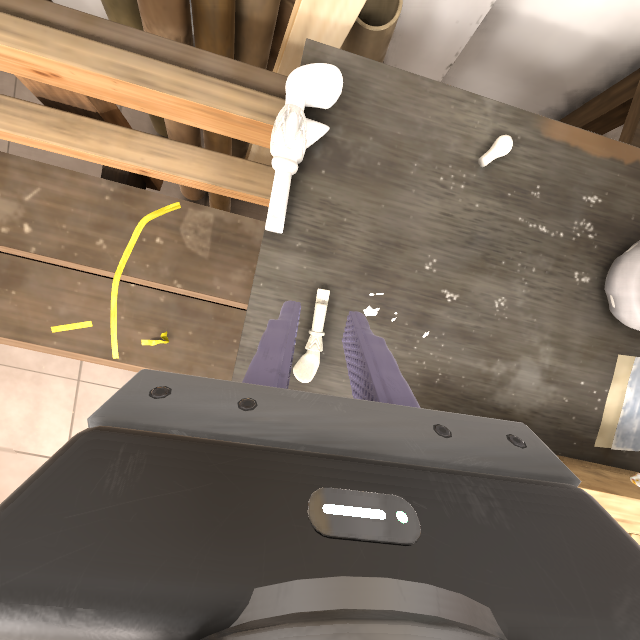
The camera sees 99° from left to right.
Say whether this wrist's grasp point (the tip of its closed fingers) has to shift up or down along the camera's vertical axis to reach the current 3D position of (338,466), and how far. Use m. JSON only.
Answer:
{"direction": "down", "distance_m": 0.027}

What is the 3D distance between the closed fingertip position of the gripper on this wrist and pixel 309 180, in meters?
0.124

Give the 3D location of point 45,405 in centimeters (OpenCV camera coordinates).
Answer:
(-94.2, 29.3, 92.8)

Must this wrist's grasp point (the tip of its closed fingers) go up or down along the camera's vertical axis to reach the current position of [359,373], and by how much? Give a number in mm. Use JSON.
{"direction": "down", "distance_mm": 24}

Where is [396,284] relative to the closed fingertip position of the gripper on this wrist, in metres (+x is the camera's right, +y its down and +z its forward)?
(0.066, -0.033, 0.054)

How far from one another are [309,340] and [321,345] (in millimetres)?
11

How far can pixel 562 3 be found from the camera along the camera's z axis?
43.9 cm

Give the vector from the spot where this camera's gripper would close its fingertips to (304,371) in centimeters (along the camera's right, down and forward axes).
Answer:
(-1.4, 4.2, 4.2)

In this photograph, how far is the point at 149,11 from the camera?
38.7cm

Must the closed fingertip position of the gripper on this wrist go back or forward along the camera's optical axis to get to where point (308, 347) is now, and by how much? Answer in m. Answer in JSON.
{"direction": "forward", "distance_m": 0.045}

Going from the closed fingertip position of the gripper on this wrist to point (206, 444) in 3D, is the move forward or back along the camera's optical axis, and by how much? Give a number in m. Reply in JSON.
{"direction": "back", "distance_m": 0.133}

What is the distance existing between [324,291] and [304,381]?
7.8cm

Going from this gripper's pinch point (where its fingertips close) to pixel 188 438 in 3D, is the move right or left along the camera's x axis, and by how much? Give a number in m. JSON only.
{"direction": "left", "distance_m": 0.028}

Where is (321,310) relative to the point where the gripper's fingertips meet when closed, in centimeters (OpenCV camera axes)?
(0.0, -1.0, 4.3)

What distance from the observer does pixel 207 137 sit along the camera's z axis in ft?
1.949

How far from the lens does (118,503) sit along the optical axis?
4.1 cm

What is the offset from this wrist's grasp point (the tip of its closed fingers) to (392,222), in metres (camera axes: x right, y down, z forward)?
(0.061, -0.086, 0.047)

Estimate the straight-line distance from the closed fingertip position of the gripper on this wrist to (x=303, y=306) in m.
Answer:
0.056

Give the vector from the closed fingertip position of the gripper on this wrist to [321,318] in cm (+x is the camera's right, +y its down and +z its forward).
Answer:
(0.0, -0.3, 4.4)
